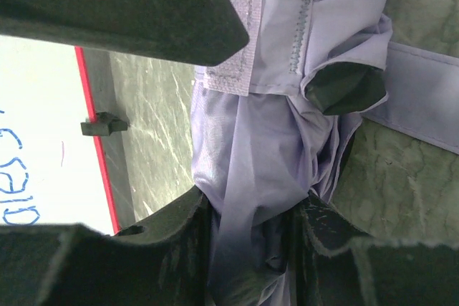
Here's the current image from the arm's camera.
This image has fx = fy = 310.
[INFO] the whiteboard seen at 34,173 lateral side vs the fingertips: Left
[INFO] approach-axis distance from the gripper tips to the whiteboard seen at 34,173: 9 cm
